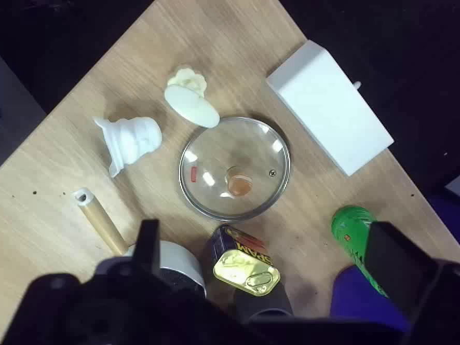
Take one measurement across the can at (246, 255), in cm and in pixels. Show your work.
Real span ≈ 8.5 cm
Edges: (232, 286), (255, 237)
Apparent span = √((255 − 232)² + (286 − 237)²) = 54 px
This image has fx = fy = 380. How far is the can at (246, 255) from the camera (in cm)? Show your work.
Distance from the camera = focal length × real span ÷ apparent span = 380 × 8.5 ÷ 54 = 59.8 cm
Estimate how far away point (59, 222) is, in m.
0.596
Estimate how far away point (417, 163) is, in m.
1.434
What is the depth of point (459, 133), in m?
1.395
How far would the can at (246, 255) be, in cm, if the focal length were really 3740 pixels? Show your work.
Distance from the camera = focal length × real span ÷ apparent span = 3740 × 8.5 ÷ 54 = 588.7 cm
